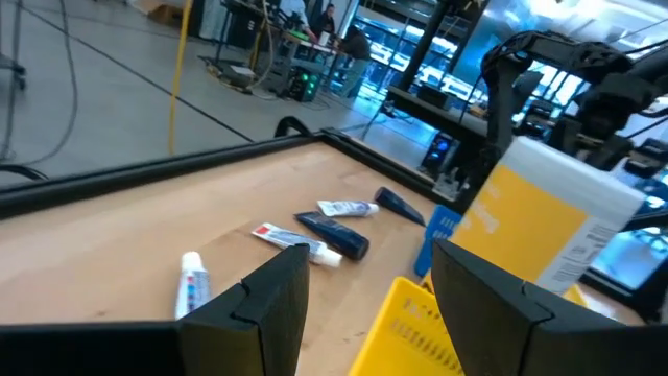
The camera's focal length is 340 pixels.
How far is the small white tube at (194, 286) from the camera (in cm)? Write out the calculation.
Actual span ≈ 2.3 cm
Edge pixels: (179, 284), (209, 288)
Apparent span = √((209 − 179)² + (288 − 284)²) = 30 px
Distance = focal length × actual span / apparent span = 340 × 2.3 / 30 = 26.1 cm
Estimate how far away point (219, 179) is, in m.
0.460
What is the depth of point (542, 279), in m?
0.274
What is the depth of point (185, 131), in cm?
262.1
